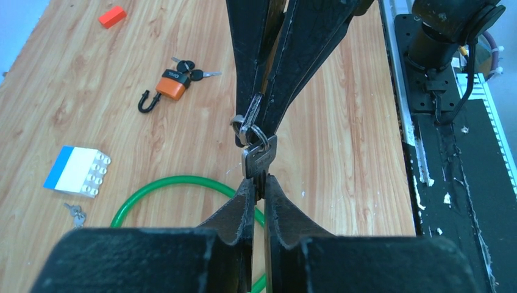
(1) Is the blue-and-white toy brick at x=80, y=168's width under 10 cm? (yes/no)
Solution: Yes.
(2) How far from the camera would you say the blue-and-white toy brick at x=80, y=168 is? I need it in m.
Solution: 0.367 m.
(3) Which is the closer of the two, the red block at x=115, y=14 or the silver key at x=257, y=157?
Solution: The silver key.
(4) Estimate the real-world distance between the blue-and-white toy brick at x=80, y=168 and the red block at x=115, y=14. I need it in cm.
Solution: 34.0 cm.
